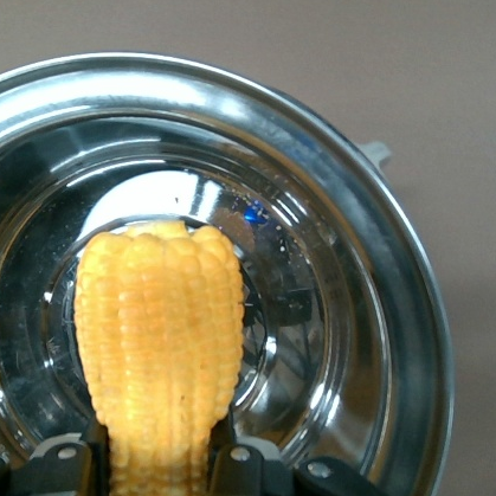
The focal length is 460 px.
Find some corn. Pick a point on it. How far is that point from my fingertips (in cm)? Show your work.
Where the fingertips would meet: at (168, 419), depth ~ 16.4 cm
Corn: at (160, 287), depth ~ 12.6 cm
Forward = object depth - fingertip depth = 12.6 - 16.4 = -3.8 cm
Right of the fingertips ~ 0.0 cm
Down from the fingertips ~ -5.0 cm
Total distance = sqrt(forward**2 + right**2 + down**2) = sqrt((-3.8)**2 + 0.0**2 + (-5.0)**2) = 6.3 cm
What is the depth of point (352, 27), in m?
0.28
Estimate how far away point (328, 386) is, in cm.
18.8
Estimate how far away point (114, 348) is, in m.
0.12
